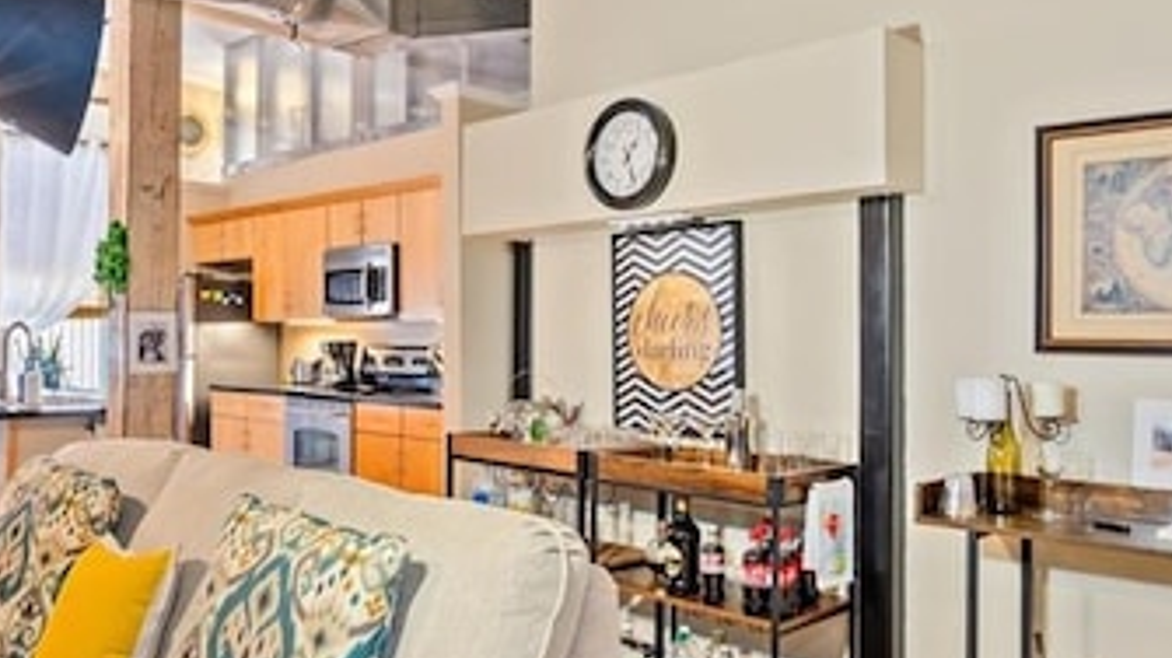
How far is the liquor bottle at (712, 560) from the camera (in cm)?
352.6
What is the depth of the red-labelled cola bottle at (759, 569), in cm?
315.5
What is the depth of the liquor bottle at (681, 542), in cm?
345.7
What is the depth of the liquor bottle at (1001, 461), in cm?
286.5
